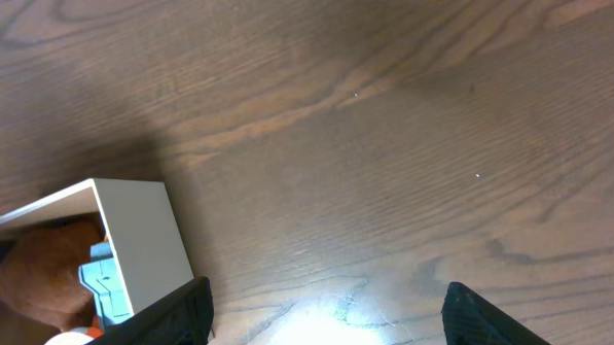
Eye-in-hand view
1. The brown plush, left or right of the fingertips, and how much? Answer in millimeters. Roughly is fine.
263 left
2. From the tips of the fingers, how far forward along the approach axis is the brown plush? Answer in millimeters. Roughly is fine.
164
